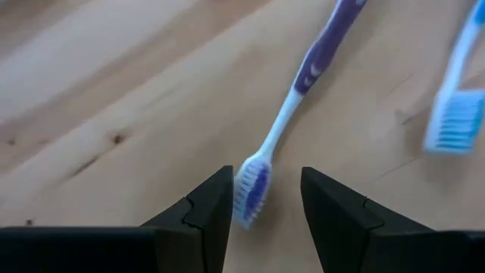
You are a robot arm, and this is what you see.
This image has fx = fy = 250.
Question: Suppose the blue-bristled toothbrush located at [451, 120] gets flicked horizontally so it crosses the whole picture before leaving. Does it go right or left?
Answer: Left.

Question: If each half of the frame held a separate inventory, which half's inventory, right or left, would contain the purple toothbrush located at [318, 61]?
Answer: Right.

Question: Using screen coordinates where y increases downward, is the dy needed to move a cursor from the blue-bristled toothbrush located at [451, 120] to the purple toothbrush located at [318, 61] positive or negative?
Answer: Negative.

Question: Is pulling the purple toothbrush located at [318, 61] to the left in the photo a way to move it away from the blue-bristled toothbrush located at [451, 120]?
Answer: Yes.

